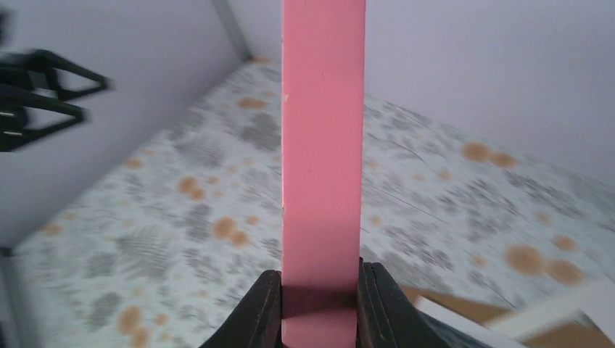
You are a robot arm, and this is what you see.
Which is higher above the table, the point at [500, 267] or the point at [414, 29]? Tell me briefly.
The one that's higher is the point at [414, 29].
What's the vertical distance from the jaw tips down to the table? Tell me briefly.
The fingertips are 335 mm off the table.
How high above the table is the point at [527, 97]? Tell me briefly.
Measured up from the table, the point at [527, 97] is at 102 mm.
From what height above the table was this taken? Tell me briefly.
The camera is 429 mm above the table.
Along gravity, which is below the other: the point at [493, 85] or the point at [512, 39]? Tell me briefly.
Of the point at [493, 85] and the point at [512, 39], the point at [493, 85] is lower.
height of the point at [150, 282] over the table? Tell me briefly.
Relative to the table, the height of the point at [150, 282] is 0 mm.
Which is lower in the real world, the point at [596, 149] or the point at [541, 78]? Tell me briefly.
Of the point at [596, 149] and the point at [541, 78], the point at [596, 149] is lower.
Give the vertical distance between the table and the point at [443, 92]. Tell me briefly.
Relative to the table, the height of the point at [443, 92] is 65 mm.
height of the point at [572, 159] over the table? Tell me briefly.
Relative to the table, the height of the point at [572, 159] is 21 mm.
